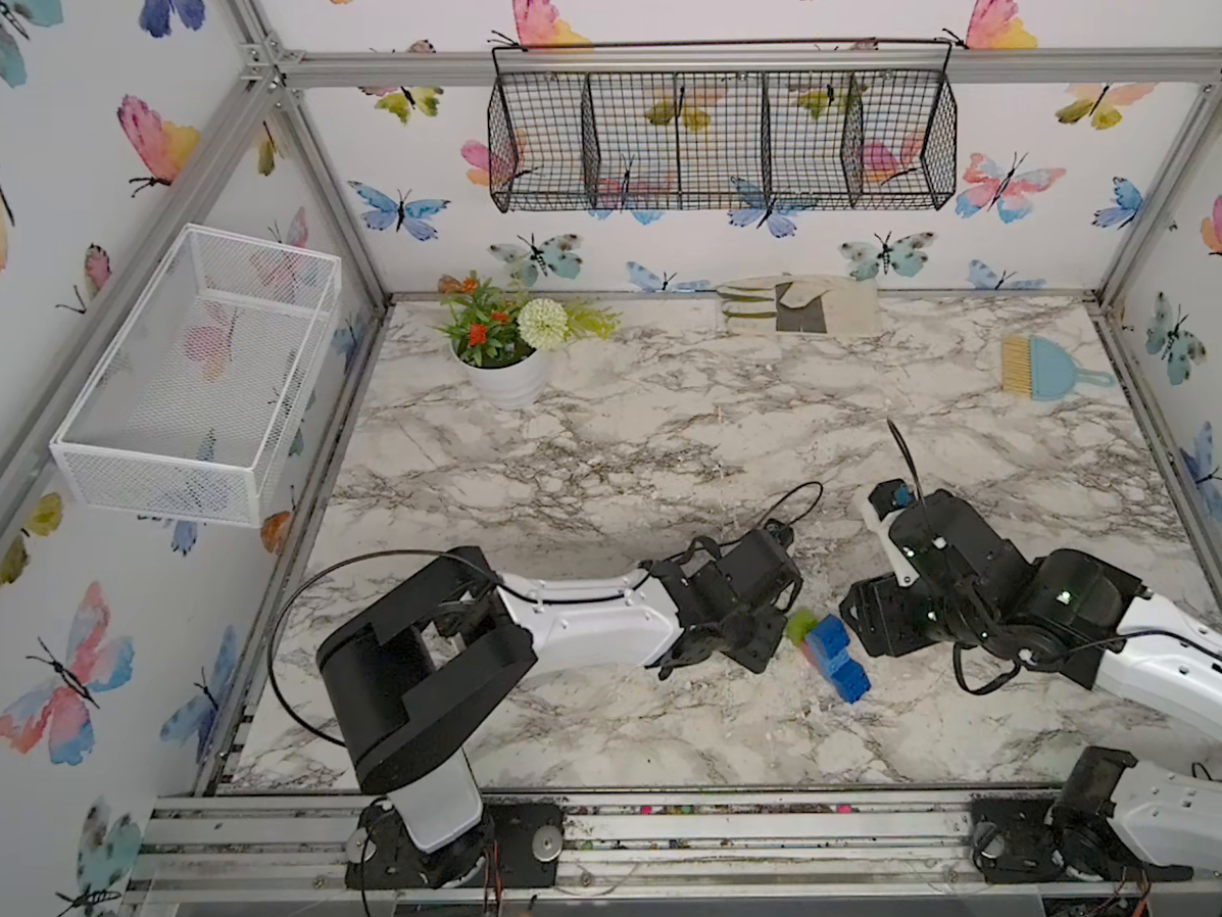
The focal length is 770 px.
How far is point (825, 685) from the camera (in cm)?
85.0
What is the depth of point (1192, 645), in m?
0.493
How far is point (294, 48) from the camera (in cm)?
94.7
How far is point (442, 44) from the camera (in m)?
0.954
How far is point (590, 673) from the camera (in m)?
0.865
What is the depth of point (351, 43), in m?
0.945
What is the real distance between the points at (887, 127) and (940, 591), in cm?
63.3
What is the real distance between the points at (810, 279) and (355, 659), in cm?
91.6
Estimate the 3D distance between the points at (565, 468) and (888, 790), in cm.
53.9
